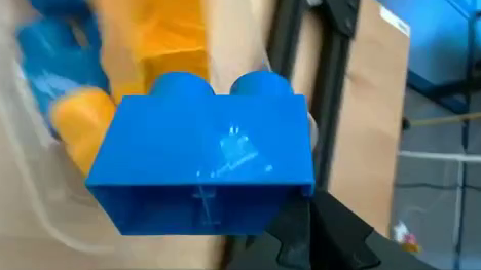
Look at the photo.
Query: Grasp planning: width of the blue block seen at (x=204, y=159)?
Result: My estimate is 6.2 cm.
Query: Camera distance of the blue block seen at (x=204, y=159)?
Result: I'd estimate 9.8 cm.
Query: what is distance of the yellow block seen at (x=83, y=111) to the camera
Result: Somewhere near 14.2 cm.
